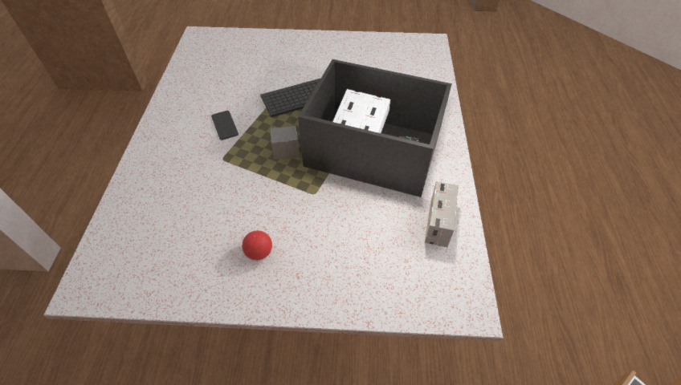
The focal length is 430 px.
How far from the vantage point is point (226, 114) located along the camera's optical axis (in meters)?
1.566

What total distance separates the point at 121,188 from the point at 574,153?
230.0 centimetres

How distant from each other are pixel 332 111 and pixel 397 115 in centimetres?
23.7

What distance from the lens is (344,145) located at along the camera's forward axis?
4.175 feet

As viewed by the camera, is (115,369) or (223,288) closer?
(223,288)

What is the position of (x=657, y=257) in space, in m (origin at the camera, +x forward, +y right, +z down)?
(2.007, 1.495, 0.309)

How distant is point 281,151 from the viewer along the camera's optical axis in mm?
1413

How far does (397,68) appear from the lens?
68.91 inches

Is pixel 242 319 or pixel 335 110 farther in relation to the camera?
pixel 335 110

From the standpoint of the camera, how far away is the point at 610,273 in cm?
195.5

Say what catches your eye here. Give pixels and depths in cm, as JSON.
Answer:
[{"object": "box", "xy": [442, 214], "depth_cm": 118.9}, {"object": "phone", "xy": [224, 125], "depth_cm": 152.9}]

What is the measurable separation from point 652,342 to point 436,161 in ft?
4.117

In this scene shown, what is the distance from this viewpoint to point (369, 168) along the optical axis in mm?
1313

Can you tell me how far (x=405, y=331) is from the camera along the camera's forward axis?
1.078m

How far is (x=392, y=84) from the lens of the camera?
1401mm

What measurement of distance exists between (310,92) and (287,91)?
8.6 centimetres

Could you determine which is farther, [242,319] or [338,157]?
[338,157]

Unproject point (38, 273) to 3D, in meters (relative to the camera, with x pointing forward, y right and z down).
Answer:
(1.951, -1.387, 0.374)
